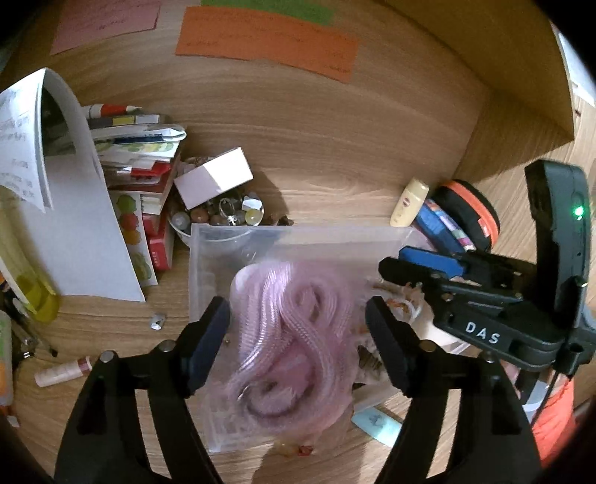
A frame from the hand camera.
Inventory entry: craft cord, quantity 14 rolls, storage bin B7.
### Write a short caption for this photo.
Gripper above a cluttered wooden shelf

### Is the surface at x=276, y=118 or the surface at x=328, y=215 the nearer one?
surface at x=276, y=118

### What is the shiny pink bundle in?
A clear plastic container

### Which is the more faraway one, the surface at x=160, y=148 or the white box at pixel x=214, y=177?
white box at pixel x=214, y=177

### is the camera less than 100mm away from the surface at x=420, y=99
Yes or no?
No.

### Is it the case that the surface at x=412, y=271 is closer to the camera than the surface at x=349, y=179? Yes or no?
Yes.

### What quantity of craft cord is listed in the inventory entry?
14 rolls

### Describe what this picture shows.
A black gripper reaches over a clear plastic container holding a shiny pink mesh-like bundle on a wooden surface, with papers, small boxes and other odds and ends around it.

